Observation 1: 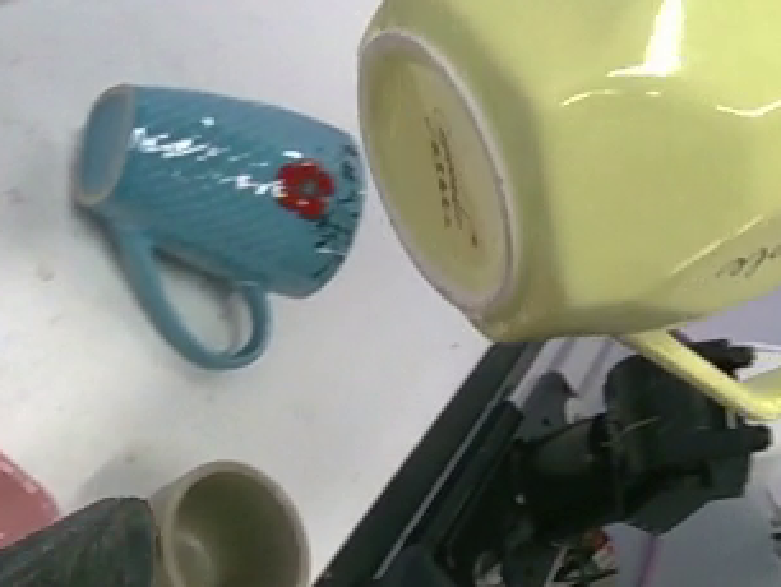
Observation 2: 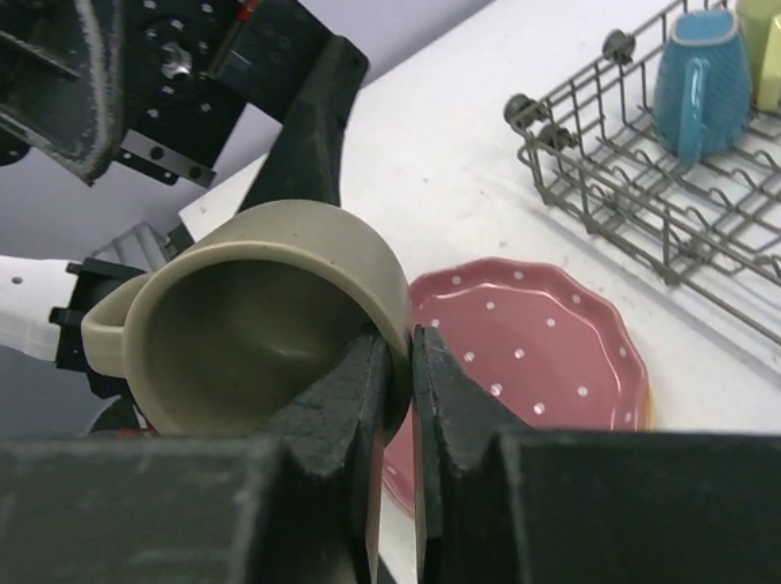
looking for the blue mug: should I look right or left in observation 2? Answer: right
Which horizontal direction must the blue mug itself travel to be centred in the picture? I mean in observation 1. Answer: right
